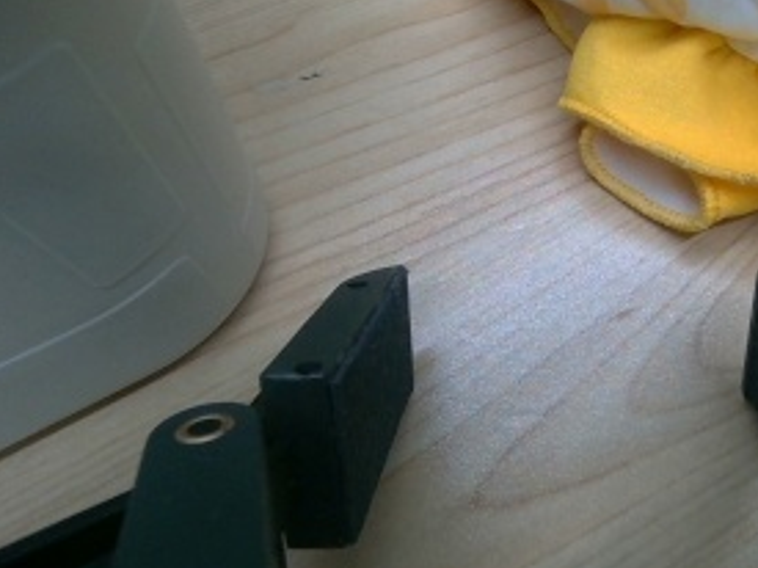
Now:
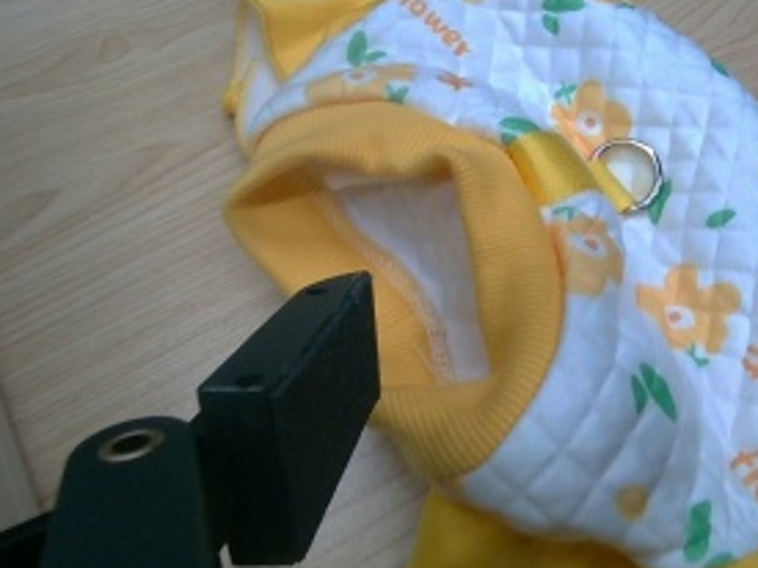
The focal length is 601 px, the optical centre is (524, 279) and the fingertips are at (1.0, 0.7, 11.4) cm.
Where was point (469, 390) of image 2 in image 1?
out of view
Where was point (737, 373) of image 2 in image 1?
out of view
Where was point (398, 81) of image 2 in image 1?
out of view
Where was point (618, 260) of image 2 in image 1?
out of view
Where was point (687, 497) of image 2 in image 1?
out of view
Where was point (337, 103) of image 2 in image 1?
out of view
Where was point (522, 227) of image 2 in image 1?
out of view
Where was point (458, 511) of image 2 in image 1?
[620, 26]
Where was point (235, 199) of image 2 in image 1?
out of view
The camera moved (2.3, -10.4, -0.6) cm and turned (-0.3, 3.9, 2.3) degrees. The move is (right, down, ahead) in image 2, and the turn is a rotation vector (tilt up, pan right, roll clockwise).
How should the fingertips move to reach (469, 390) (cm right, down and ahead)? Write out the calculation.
Same point in image 1: out of view, so can't triangulate
Estimated depth ≈ 12.2 cm
Right of the camera = (x - centre x) * depth / focal length = (469 - 524) * 12.2 / 601 = -1.1 cm
Down from the camera = (y - centre y) * depth / focal length = (390 - 279) * 12.2 / 601 = 2.3 cm
From the fingertips = (right, down, depth) - fingertips = (-1.1, 2.3, 12.2) - (1.0, 0.7, 11.4) = (-2.1, 1.6, 0.8) cm
If I closed now, would that point be between the fingertips? maybe
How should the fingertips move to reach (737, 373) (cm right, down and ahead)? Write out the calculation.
Same point in image 1: out of view, so can't triangulate
Estimated depth ≈ 15.0 cm
Right of the camera = (x - centre x) * depth / focal length = (737 - 524) * 15.0 / 601 = 5.3 cm
Down from the camera = (y - centre y) * depth / focal length = (373 - 279) * 15.0 / 601 = 2.3 cm
From the fingertips = (right, down, depth) - fingertips = (5.3, 2.3, 15.0) - (1.0, 0.7, 11.4) = (4.3, 1.6, 3.6) cm
If I closed now, would that point be between the fingertips? no
